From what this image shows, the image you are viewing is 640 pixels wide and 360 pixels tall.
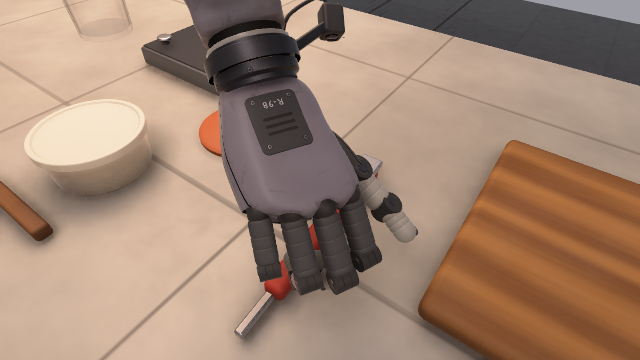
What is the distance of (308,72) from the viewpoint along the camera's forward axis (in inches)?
22.67

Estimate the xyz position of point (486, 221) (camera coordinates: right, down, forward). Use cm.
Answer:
(15.3, 3.8, 33.8)

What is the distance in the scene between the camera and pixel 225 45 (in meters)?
0.228

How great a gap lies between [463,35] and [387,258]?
2.994 metres

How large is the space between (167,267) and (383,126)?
304mm

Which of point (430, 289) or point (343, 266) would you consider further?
point (430, 289)

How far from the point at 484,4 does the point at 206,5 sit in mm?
3820

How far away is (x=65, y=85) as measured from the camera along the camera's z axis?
0.537 m

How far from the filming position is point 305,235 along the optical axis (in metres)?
0.224

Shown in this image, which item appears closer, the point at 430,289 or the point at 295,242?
the point at 295,242

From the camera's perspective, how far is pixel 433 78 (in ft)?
1.866

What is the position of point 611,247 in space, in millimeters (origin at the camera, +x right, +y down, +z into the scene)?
(253, 59, 319)

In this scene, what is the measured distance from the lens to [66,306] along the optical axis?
0.296 m

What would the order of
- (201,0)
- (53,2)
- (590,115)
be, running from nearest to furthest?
(201,0), (590,115), (53,2)

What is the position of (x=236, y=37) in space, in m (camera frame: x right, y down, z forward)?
(-0.052, -0.088, 0.227)

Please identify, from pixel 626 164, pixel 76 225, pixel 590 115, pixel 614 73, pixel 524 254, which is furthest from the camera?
pixel 614 73

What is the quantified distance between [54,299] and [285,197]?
0.757 feet

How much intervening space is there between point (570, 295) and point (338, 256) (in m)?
0.197

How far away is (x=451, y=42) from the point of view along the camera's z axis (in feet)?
2.175

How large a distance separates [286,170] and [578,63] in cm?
306.9

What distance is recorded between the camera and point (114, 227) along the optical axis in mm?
353

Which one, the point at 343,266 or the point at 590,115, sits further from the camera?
the point at 590,115

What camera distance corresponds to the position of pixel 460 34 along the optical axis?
2.877 m
